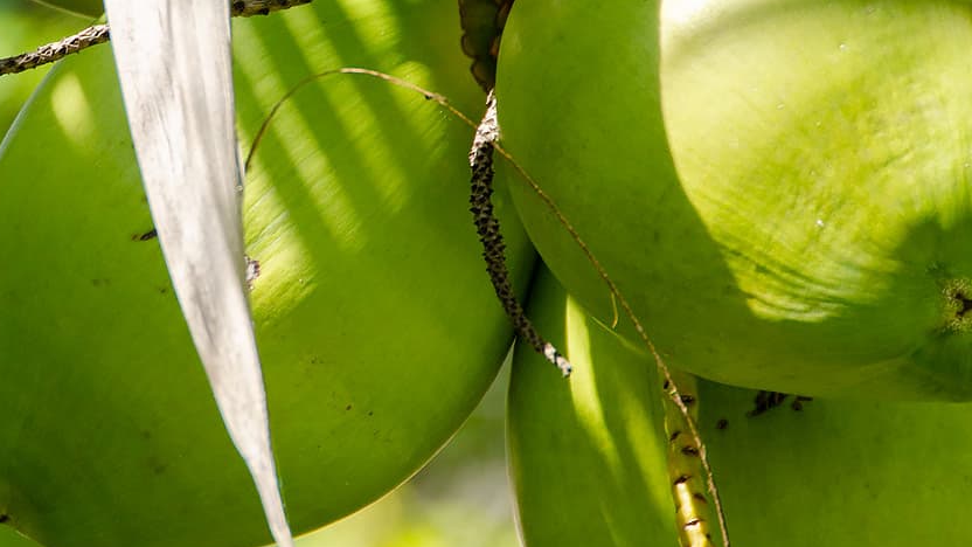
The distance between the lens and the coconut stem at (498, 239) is 0.87 meters.
